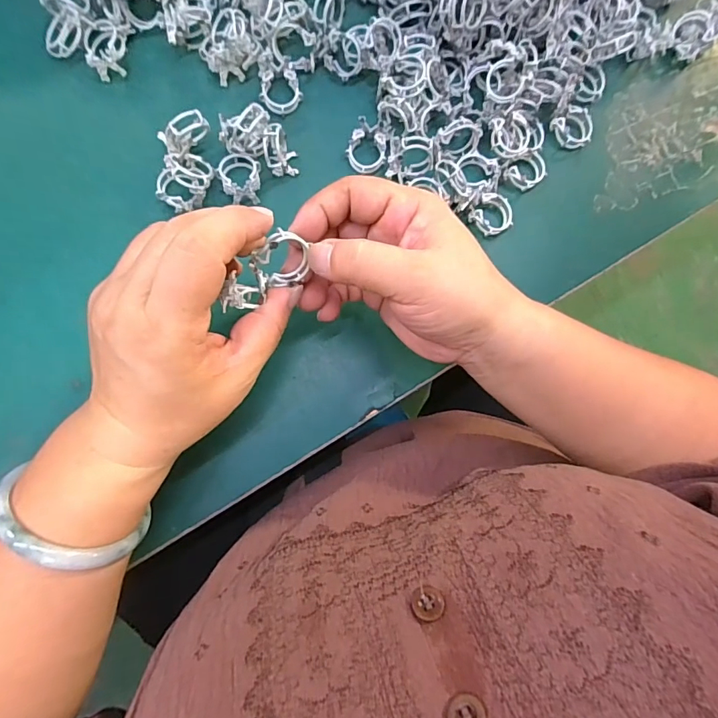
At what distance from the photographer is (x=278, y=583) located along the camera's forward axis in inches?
7.84

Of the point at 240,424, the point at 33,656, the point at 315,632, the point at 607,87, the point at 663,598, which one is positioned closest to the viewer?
the point at 663,598

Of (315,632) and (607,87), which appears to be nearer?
(315,632)

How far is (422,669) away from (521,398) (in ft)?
0.471

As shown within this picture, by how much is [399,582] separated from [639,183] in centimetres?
31.4

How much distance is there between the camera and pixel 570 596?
0.522 ft

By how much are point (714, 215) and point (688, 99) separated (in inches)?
40.20

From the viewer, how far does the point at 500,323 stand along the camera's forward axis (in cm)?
21.3

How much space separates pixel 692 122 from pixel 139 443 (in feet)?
1.372

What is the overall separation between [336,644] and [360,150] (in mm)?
284

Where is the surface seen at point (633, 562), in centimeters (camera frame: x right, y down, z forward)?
(10.1, 7.5, 16.2)

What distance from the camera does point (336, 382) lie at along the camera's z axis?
0.930 ft

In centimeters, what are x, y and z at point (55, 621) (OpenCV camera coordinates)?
(-13.6, 11.8, 19.9)

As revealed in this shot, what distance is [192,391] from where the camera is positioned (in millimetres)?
186

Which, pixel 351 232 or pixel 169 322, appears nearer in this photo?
pixel 169 322

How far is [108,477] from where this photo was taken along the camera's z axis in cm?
19.3

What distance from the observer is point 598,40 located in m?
0.303

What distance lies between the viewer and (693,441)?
0.243 meters

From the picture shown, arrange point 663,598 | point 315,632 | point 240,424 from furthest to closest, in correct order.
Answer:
point 240,424, point 315,632, point 663,598

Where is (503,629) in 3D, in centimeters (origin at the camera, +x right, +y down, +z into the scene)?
(5.2, 9.7, 15.9)

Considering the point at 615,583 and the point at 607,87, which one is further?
the point at 607,87

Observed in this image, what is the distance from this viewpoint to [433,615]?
0.556ft

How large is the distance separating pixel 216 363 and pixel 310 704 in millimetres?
132
